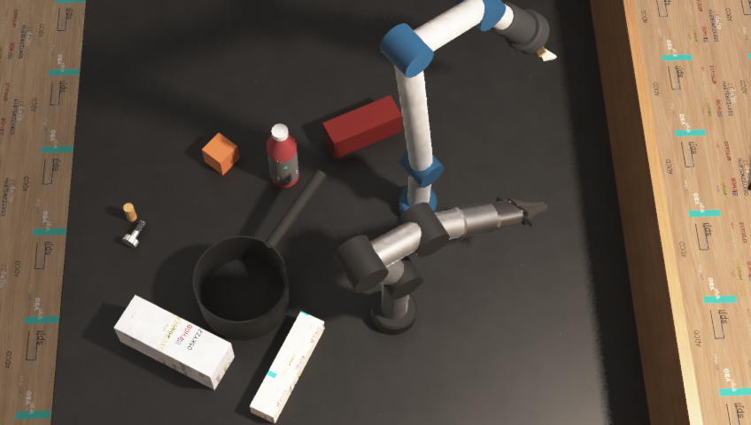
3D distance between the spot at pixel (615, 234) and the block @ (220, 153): 2.5 feet.
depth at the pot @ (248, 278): 7.4 feet.
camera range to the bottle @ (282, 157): 7.4 feet.
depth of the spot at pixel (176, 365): 7.1 feet.
